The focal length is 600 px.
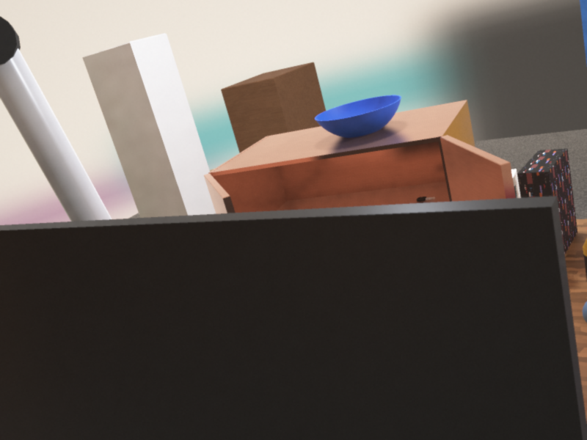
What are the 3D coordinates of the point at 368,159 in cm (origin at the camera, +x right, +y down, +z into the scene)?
(18.2, -14.6, 145.4)

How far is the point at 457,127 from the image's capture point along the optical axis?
119.0cm

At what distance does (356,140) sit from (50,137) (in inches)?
23.48

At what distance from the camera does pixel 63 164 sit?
3.847 feet

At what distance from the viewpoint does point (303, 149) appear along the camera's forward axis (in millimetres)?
1273

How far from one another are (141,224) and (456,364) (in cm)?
35.2

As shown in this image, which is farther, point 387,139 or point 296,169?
point 296,169

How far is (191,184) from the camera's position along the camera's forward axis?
7.899 ft

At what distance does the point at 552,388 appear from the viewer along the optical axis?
1.513ft

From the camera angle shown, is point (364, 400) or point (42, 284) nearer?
point (364, 400)

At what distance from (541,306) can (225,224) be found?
28.9 cm

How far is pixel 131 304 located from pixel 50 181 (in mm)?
577

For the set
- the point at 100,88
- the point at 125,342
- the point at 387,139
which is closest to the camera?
the point at 125,342

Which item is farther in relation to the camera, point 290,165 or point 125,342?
point 290,165

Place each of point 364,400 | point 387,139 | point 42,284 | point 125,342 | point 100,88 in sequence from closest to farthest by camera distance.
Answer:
1. point 364,400
2. point 125,342
3. point 42,284
4. point 387,139
5. point 100,88

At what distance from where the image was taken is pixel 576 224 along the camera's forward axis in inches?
54.67

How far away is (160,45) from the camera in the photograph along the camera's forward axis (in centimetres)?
229.5

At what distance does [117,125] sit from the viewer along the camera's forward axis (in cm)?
238.9

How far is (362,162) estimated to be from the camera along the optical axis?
4.803 ft

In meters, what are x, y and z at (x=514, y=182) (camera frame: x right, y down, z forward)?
(0.525, -0.088, 1.428)

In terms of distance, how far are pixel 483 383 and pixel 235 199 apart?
939 mm

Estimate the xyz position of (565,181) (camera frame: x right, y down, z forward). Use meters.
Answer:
(0.597, -0.085, 1.320)

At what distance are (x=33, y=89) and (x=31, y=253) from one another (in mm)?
471
